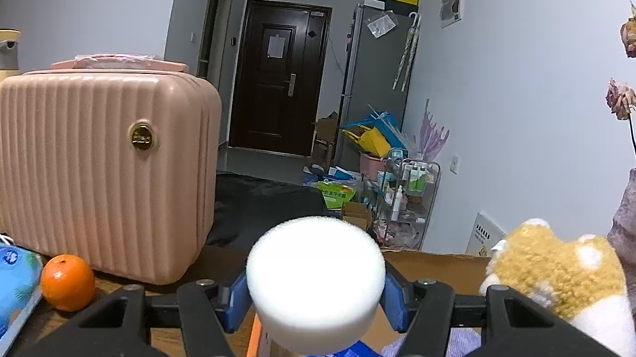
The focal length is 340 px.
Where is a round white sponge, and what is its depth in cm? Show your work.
Location: (316, 281)
Edge pixels: (250, 295), (385, 277)
Size in pixels = sqrt((385 - 250)**2 + (295 - 277)**2) = 136 px
Physical size ~ 5.1 cm
Depth = focal length * physical size / size in pixels = 340 * 5.1 / 136 = 12.7 cm
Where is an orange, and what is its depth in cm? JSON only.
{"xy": [68, 283], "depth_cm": 25.1}
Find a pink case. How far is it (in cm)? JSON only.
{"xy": [104, 173], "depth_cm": 28.8}
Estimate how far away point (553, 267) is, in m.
0.15
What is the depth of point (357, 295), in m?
0.11
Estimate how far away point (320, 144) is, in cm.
443.3
